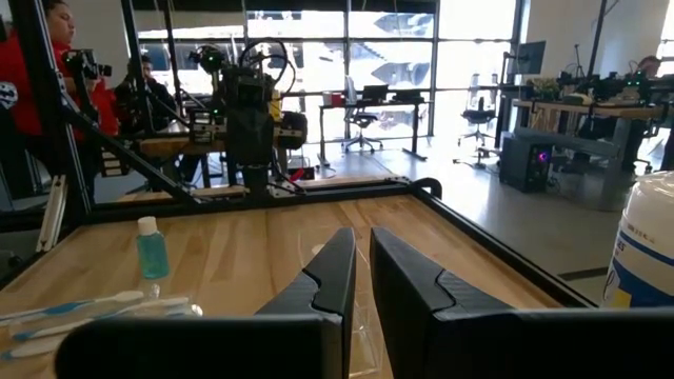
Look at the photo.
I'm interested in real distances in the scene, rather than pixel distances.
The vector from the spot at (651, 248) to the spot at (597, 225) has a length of 288 centimetres.
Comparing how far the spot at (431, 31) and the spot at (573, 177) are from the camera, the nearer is the spot at (573, 177).
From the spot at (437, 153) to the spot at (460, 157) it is 38 centimetres.
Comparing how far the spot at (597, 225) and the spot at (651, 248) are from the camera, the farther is the spot at (597, 225).
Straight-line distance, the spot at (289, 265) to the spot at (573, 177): 350 centimetres.
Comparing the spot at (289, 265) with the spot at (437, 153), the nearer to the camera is the spot at (289, 265).
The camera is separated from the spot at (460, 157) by 417 centimetres.
